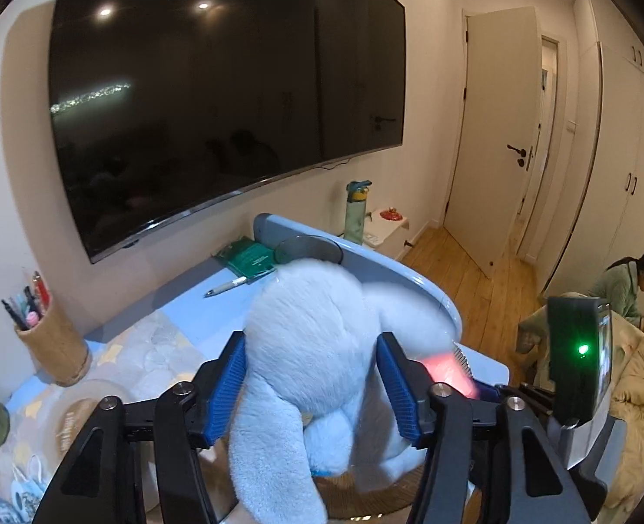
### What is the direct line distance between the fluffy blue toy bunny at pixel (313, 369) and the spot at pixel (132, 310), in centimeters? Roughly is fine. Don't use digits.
forty-four centimetres

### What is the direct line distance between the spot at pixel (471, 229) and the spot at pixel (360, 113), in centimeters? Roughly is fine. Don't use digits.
one hundred seventy-seven centimetres

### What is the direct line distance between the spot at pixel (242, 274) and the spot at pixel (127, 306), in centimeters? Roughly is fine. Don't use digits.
twenty-three centimetres

